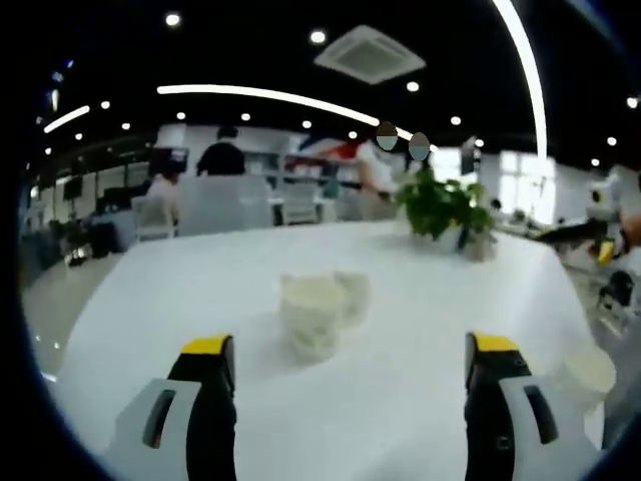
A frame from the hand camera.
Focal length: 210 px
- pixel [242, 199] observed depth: 904 millimeters
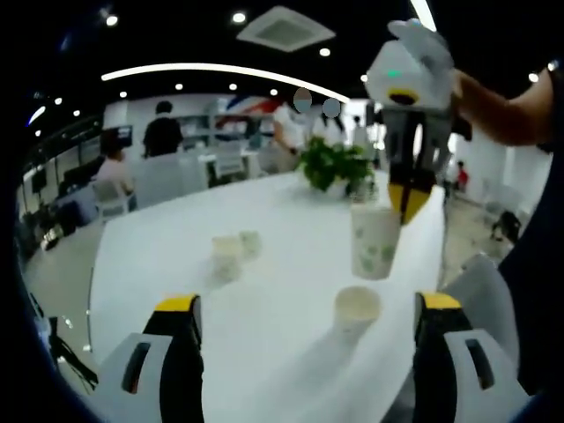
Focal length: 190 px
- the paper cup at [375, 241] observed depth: 193 millimeters
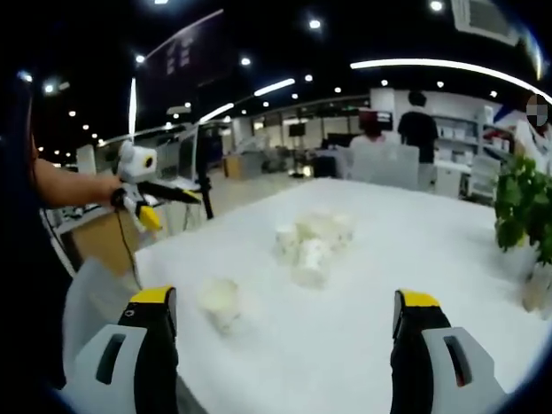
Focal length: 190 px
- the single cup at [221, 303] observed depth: 232 millimeters
